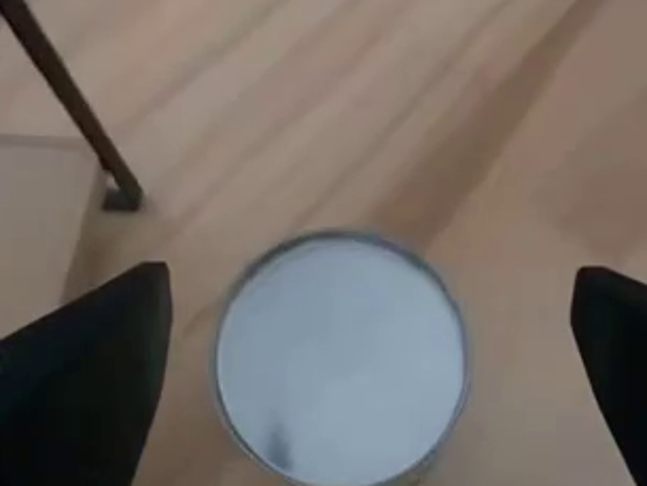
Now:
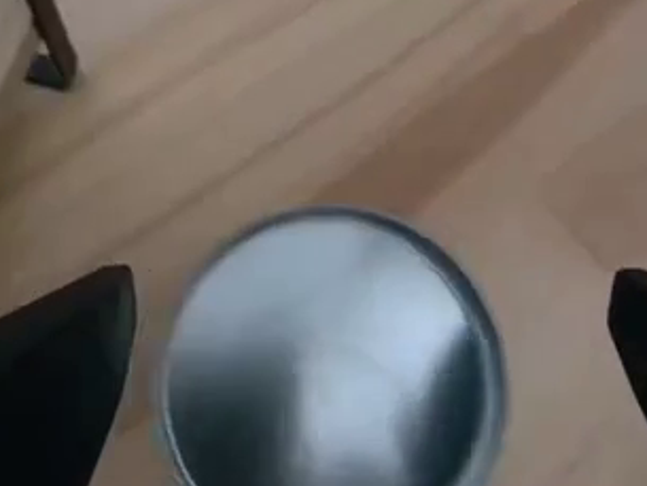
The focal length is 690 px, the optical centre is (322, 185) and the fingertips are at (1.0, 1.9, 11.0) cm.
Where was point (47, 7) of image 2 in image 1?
[109, 150]
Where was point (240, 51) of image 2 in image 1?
[264, 150]
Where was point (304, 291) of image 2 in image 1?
[317, 313]
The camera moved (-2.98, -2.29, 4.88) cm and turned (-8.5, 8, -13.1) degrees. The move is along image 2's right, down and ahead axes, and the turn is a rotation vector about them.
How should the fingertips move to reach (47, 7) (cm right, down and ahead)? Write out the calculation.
In image 1: (109, 150)
Lens distortion: small
Corrected for the turn = (109, 150) rotated by (8.5, -8, 13.1) degrees = (19, -22)
Parallax in y = -22 − 7 = -29 px
Pixels from centre = -22 − 185 = -207 px
Depth = (focal length × move down − pixels from centre × move ahead) ÷ parallax = (690 × (-2.29) − (-207) × 4.88) ÷ (-29) = (-1580.1 − (-1010.16)) ÷ (-29) = -569.94 ÷ (-29) = 19.7 cm
Right of the camera = (x − centre x) × depth ÷ focal length = (47 − 322) × 19.7 ÷ 690 = -7.9 cm
Down from the camera = (y − centre y) × depth ÷ focal length = (7 − 185) × 19.7 ÷ 690 = -5.1 cm
From the fingertips = (right, down, depth) − fingertips = (-7.9, -5.1, 19.7) − (1.0, 1.9, 11.0) = (-8.9, -7.0, 8.7) cm
If I closed now, would that point be between the fingertips? no
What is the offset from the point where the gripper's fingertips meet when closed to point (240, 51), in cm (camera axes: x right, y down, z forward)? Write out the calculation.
In image 1: (264, 150)
Lens distortion: small
Corrected for the turn = (264, 150) rotated by (8.5, -8, 13.1) degrees = (186, 21)
Parallax in x = 186 − 240 = -54 px
Pixels from centre = 186 − 322 = -136 px
Depth = (focal length × move right − pixels from centre × move ahead) ÷ parallax = (690 × (-2.98) − (-136) × 4.88) ÷ (-54) = (-2056.2 − (-663.68)) ÷ (-54) = -1392.52 ÷ (-54) = 25.8 cm
Right of the camera = (x − centre x) × depth ÷ focal length = (240 − 322) × 25.8 ÷ 690 = -3.1 cm
Down from the camera = (y − centre y) × depth ÷ focal length = (51 − 185) × 25.8 ÷ 690 = -5.0 cm
From the fingertips = (right, down, depth) − fingertips = (-3.1, -5.0, 25.8) − (1.0, 1.9, 11.0) = (-4.1, -6.9, 14.8) cm
If I closed now, would that point be between the fingertips? no
